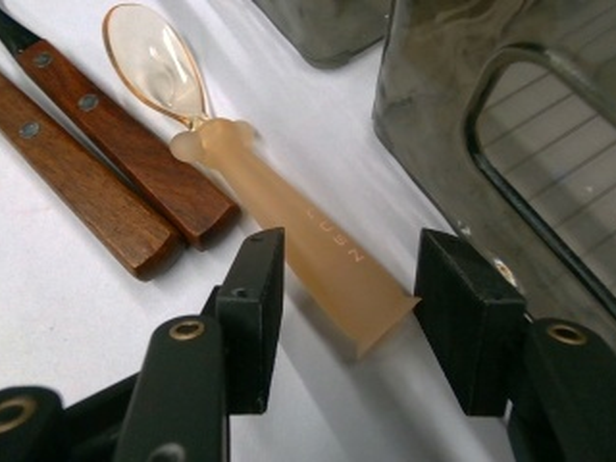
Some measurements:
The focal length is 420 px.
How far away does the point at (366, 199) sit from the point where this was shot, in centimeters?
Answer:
12.3 centimeters
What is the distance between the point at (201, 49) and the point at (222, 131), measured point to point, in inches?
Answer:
1.6 inches
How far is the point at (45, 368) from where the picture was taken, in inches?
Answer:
4.2 inches
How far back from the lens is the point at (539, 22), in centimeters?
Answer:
6.4 centimeters
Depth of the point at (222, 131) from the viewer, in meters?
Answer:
0.129 meters
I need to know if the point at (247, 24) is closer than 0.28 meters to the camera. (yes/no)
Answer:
Yes
